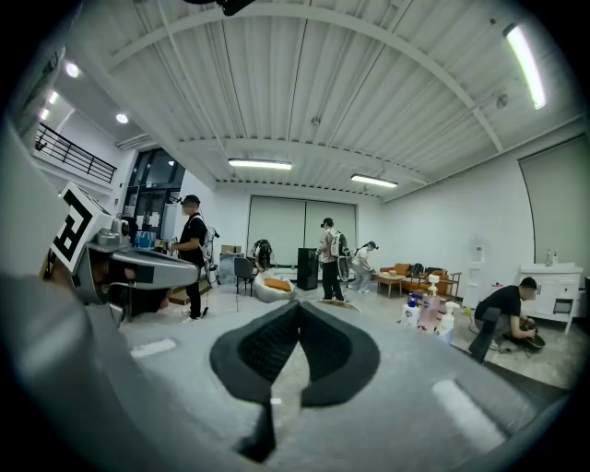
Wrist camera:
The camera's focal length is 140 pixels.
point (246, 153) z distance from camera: 8.4 ft
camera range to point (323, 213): 14.9 ft
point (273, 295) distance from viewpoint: 8.2 ft
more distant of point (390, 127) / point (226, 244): Point (226, 244)
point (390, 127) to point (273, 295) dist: 11.4 ft
